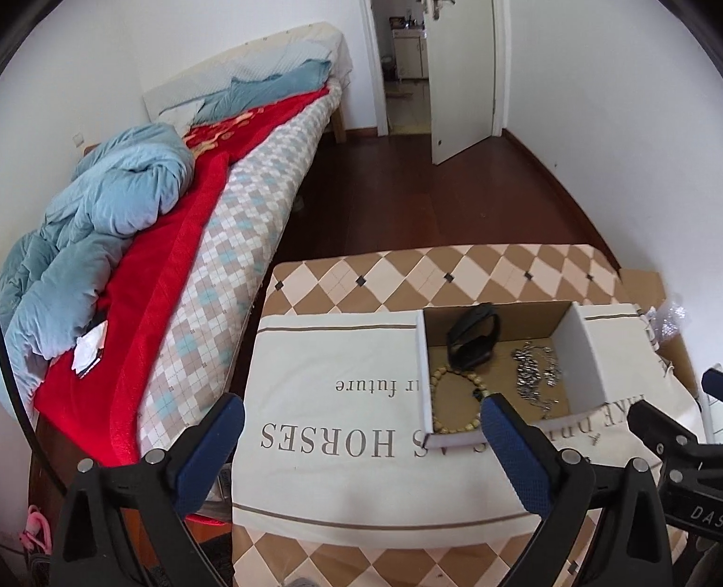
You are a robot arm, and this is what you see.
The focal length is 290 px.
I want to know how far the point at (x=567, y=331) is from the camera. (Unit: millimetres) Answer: The depth is 263 millimetres.
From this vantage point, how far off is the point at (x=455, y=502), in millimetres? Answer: The point at (x=455, y=502) sits about 209 millimetres away.
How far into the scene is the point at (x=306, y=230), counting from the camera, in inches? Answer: I'd say 49.1 inches.
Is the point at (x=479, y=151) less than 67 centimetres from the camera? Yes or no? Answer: No.
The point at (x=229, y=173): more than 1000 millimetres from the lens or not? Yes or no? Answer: No.
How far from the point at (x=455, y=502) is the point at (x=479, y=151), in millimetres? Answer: approx 1936 millimetres
